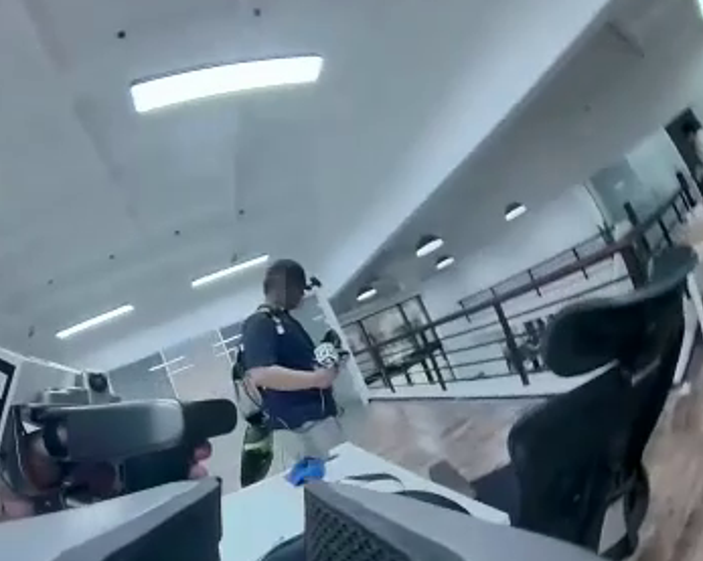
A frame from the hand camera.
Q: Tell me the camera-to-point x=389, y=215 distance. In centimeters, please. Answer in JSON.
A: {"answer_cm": 381}
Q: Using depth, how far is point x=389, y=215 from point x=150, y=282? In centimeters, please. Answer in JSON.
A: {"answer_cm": 411}
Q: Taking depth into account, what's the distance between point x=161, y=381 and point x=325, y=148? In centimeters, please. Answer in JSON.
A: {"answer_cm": 440}
